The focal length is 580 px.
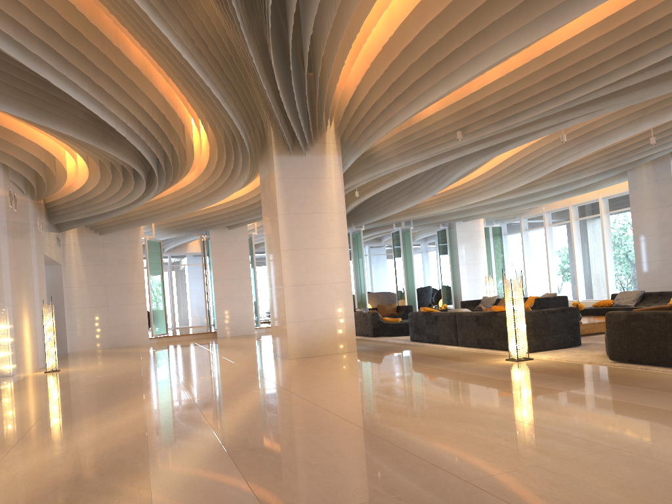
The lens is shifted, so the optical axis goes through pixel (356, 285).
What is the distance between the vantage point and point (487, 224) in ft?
80.4

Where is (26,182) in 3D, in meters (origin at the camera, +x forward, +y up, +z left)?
(12.25, 2.16, 6.94)

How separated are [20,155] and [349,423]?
27.8ft

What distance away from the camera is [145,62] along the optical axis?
285 inches

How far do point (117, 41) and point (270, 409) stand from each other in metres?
4.35

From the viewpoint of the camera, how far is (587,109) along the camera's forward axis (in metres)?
8.93

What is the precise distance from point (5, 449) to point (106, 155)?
258 inches

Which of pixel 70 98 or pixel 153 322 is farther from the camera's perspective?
pixel 153 322

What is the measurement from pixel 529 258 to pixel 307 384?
1735 centimetres

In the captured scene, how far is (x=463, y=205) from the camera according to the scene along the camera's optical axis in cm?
1792

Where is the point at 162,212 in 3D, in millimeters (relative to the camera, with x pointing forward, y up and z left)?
(15913, 2004, 5297)

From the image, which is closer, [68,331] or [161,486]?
[161,486]

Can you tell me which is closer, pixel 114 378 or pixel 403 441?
pixel 403 441

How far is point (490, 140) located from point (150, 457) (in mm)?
8416

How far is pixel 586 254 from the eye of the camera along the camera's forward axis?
19605 millimetres

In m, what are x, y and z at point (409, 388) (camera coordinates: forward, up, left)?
(5.94, -1.05, -0.55)

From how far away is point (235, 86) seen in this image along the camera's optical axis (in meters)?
7.44

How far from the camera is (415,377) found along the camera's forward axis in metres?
6.73

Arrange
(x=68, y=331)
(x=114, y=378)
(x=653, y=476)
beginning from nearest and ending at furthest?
(x=653, y=476) → (x=114, y=378) → (x=68, y=331)

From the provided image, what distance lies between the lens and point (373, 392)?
588cm

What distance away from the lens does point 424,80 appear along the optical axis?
24.8 feet

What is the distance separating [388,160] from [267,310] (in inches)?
659

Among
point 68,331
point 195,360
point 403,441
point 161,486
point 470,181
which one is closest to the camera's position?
point 161,486
